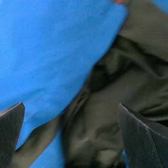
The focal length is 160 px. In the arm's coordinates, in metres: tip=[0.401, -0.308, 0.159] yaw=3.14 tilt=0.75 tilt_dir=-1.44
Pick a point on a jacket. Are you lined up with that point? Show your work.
Jacket: at (143, 94)
Spot straight below the gripper: (78, 94)
Gap right in the picture ≈ 0.094 m
Gap up in the picture ≈ -0.006 m
Picture right, in the arm's axes = (cos(yaw), sin(yaw)) = (cos(3.14), sin(3.14)) = (-1.000, 0.002)
Picture up, in the arm's axes = (-sin(yaw), cos(yaw)) = (-0.002, -1.000)
Move = gap right · picture right + gap up · picture up = 0.094 · (-1.000, 0.002) + (-0.006) · (-0.002, -1.000) = (-0.094, 0.006) m
Goal = tip + move = (0.401, -0.308) + (-0.094, 0.006) = (0.307, -0.302) m
Distance to move = √((-0.094)² + 0.006²) = 0.094 m
Lined up (within 0.02 m)? 0.094 ≥ 0.02, so no
